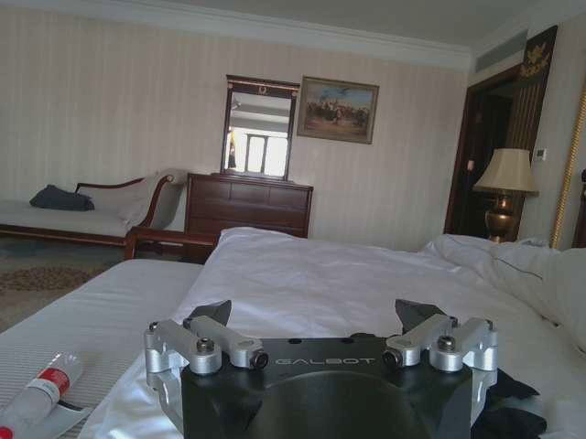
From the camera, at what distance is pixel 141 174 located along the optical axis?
3.64m

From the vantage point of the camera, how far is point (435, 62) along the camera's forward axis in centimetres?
371.9

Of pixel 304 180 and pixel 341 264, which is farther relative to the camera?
pixel 304 180

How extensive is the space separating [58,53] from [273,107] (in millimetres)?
2127

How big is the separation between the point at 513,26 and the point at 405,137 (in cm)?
128.1

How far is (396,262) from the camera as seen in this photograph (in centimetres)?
155.0

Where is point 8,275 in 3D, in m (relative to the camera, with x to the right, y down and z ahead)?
(-2.033, 0.362, 2.541)

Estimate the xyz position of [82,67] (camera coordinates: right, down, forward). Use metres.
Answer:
(-2.061, -1.537, 3.477)

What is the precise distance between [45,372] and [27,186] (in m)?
3.72

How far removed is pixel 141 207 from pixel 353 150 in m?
2.14

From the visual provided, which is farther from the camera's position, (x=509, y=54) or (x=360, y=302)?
(x=509, y=54)

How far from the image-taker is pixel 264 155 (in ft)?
12.09

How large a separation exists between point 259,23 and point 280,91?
0.70 m

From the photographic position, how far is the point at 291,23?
3.55 metres

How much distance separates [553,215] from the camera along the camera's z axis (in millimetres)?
2424

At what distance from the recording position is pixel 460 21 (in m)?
3.20

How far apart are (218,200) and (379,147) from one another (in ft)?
5.80

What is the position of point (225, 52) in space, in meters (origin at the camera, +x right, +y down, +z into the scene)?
(-0.685, -1.712, 3.558)

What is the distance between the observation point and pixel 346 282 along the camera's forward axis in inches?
43.75

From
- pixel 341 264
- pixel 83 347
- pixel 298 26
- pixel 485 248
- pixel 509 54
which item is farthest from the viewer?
pixel 298 26

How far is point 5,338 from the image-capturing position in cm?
87.6

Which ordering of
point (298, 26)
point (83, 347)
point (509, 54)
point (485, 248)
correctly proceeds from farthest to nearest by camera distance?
1. point (298, 26)
2. point (509, 54)
3. point (485, 248)
4. point (83, 347)

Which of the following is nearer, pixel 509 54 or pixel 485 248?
pixel 485 248
